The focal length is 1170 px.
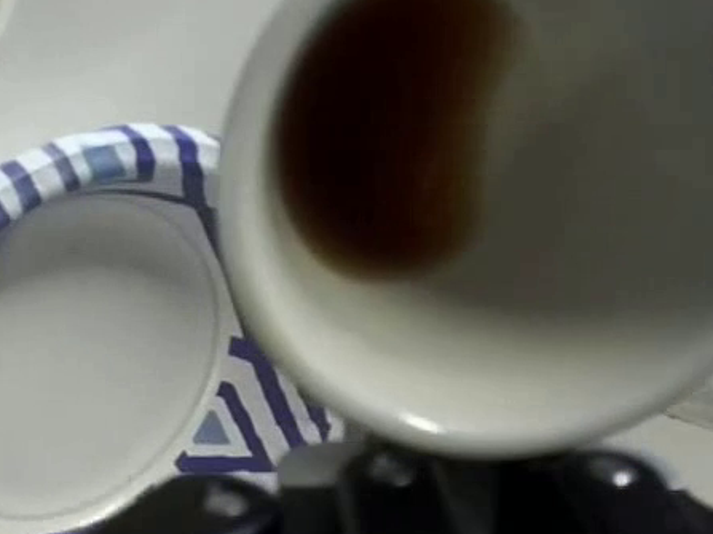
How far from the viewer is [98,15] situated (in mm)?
303

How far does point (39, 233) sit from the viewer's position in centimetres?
30.5

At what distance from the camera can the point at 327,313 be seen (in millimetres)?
149

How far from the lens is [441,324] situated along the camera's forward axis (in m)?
0.16

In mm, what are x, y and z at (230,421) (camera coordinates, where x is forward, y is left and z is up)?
(355, 39, -47)

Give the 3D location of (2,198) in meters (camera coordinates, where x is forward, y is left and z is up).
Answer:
(0.259, 0.080, 0.016)

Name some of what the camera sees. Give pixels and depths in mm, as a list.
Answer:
- blue-patterned plate [56, 362]: 321 mm
- white mug [606, 110]: 153 mm

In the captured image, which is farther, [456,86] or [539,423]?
[456,86]

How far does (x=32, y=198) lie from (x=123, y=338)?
0.08 meters

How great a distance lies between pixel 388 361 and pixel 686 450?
0.39 meters

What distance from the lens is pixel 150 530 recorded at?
116 millimetres

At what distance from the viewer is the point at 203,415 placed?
35.7 centimetres

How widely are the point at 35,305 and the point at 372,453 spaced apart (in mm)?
196

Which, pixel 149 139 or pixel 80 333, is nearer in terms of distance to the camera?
pixel 149 139

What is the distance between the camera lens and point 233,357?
35.4cm

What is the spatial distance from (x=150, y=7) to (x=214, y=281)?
0.269 feet

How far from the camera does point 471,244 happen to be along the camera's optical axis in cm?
16.8

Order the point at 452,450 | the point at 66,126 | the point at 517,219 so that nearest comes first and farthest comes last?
the point at 452,450 → the point at 517,219 → the point at 66,126
